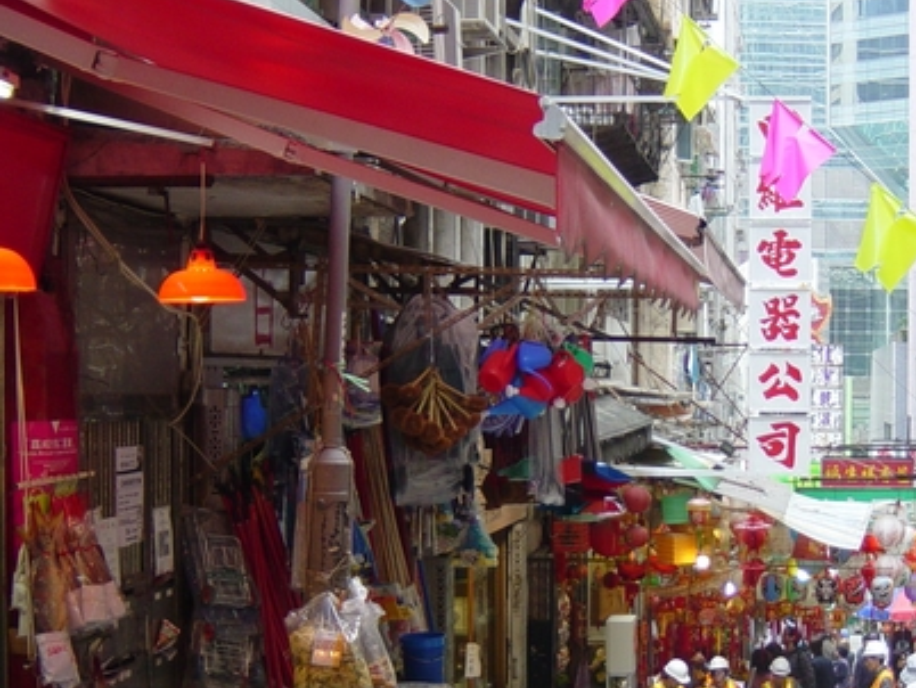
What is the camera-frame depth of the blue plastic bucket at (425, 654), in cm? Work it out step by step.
Edge pixels: (423, 631), (423, 682)
Actual size parallel to the image plane ≈ 32.8 cm
Size in the image = 682 - 631 = 51 px
Focal length ≈ 1610 px
Depth = focal length × actual size / size in the image = 1610 × 32.8 / 51 = 1035.5 cm
